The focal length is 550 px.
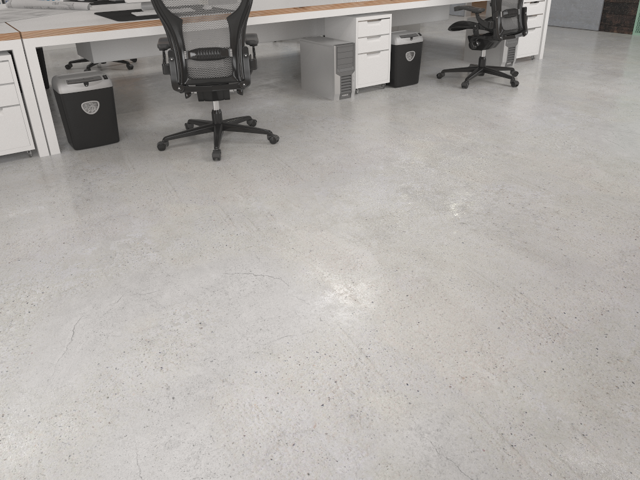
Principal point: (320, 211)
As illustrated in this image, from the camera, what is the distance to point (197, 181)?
3.14m

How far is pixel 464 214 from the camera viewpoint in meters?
2.69

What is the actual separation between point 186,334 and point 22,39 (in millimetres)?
2387

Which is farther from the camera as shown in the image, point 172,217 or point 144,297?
point 172,217

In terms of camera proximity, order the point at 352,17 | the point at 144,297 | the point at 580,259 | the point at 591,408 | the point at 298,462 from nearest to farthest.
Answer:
the point at 298,462 → the point at 591,408 → the point at 144,297 → the point at 580,259 → the point at 352,17

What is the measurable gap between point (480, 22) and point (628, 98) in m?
1.36

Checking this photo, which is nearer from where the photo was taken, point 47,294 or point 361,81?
point 47,294

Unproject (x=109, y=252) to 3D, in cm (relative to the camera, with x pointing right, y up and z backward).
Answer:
(-92, -18, -243)

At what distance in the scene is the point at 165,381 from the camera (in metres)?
1.69

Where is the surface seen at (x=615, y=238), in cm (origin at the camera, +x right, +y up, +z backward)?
(130, -12, -244)

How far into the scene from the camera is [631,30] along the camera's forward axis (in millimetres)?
7554

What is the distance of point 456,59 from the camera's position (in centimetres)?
626

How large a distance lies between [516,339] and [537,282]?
39 centimetres

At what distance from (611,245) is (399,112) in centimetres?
224

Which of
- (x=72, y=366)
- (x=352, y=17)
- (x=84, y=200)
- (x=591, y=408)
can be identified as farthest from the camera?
(x=352, y=17)

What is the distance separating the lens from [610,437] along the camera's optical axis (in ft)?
4.81

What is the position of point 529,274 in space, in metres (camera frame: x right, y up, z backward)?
(0.83, -0.25, -2.19)

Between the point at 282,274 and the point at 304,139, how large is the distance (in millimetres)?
1718

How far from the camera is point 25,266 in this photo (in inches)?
91.7

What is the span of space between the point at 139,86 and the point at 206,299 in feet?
12.6

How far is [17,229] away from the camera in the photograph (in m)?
2.65

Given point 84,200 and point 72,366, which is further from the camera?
point 84,200

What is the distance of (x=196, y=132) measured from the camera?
366 cm
